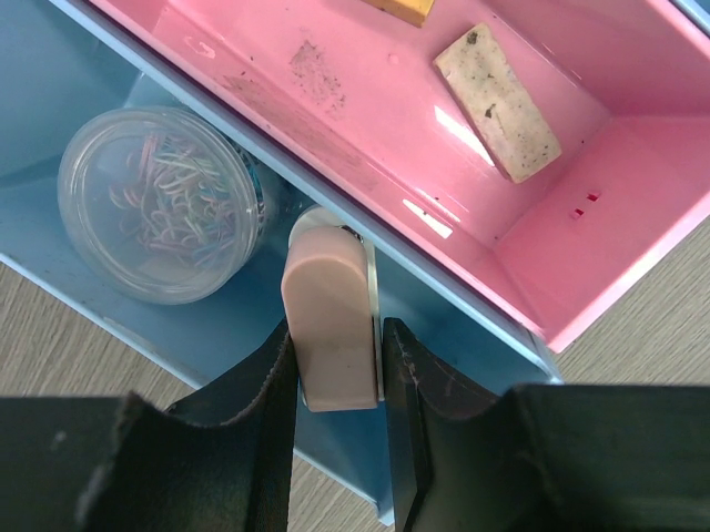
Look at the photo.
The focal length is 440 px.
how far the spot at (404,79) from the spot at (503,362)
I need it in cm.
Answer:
10.7cm
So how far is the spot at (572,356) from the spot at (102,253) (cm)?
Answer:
19.3cm
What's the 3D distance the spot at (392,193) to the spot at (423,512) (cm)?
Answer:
9.9cm
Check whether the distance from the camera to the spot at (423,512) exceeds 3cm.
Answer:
Yes
